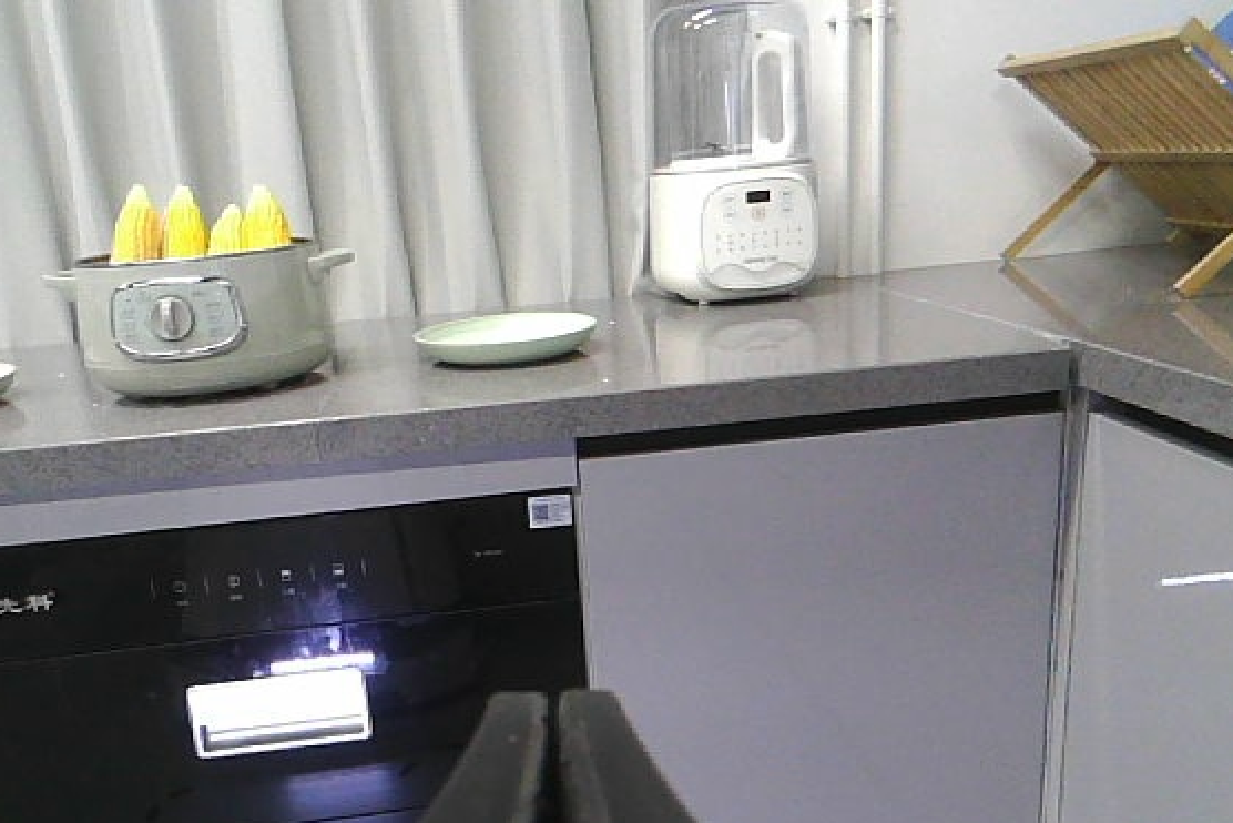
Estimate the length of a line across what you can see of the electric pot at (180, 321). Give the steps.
True size ≈ 23.7 cm
Endpoints: (79, 331), (326, 308)
Apparent size = √((326 - 79)² + (331 - 308)²) = 248 px
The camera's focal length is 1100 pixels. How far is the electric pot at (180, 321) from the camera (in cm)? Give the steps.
Distance = focal length × true size / apparent size = 1100 × 23.7 / 248 = 105.1 cm
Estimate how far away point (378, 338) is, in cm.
140.3
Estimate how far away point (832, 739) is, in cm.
112.9
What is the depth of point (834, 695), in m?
1.112
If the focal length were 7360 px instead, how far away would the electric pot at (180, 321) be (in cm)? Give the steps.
Distance = focal length × true size / apparent size = 7360 × 23.7 / 248 = 703.4 cm
